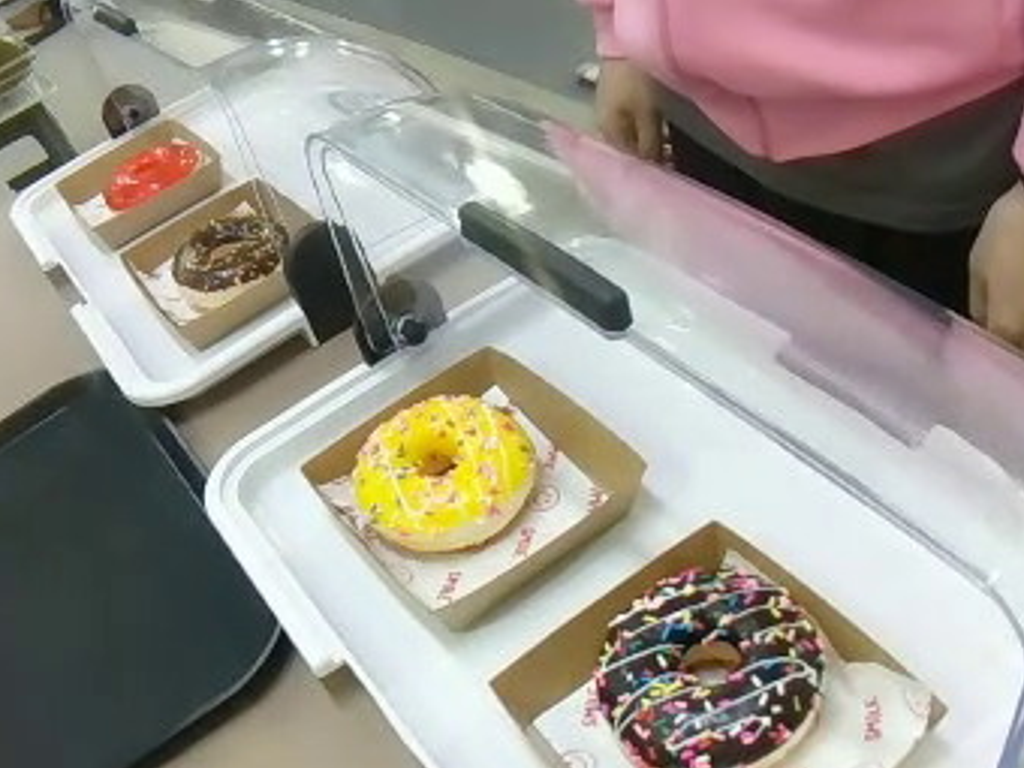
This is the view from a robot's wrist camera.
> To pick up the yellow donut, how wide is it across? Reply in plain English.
I'd estimate 9.1 cm.
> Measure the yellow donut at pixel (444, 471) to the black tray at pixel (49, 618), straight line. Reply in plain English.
25.1 cm
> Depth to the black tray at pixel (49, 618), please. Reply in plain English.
I'd say 60.6 cm.
